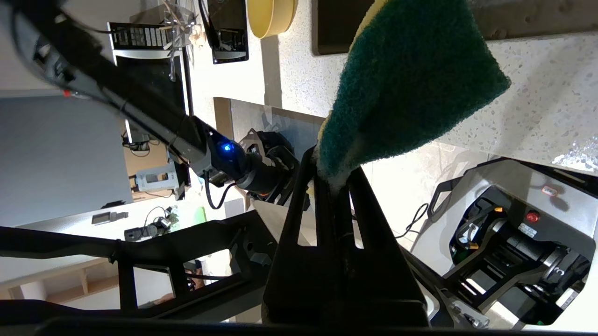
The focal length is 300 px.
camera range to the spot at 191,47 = 125.0 cm
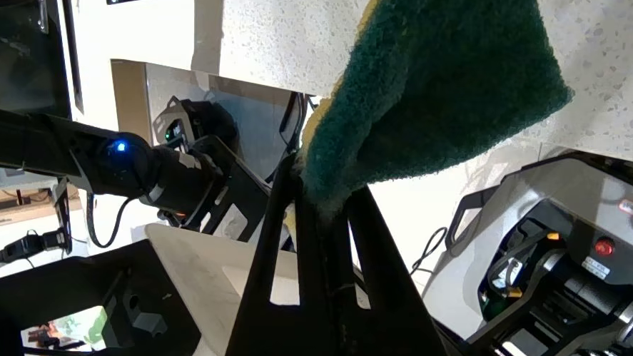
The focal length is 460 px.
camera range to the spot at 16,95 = 124.2 cm
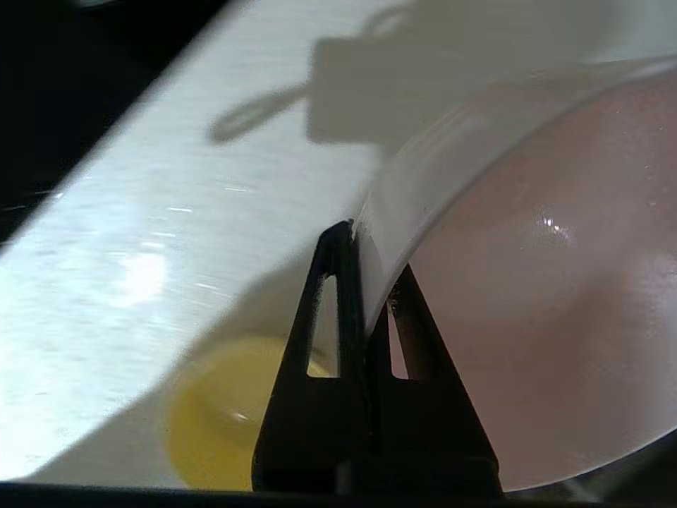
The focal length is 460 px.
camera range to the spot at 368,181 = 33.7 cm
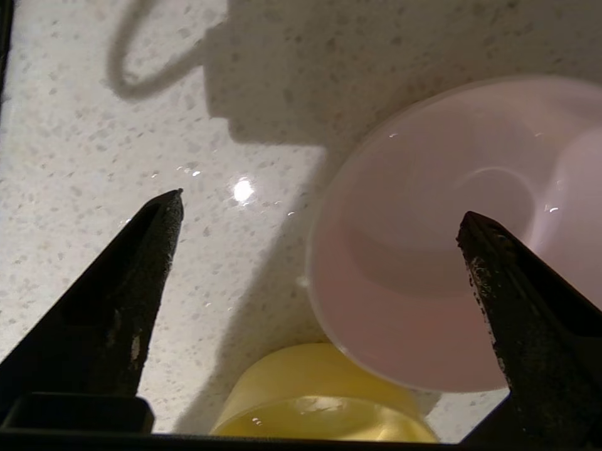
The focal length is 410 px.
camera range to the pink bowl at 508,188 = 19.3 cm
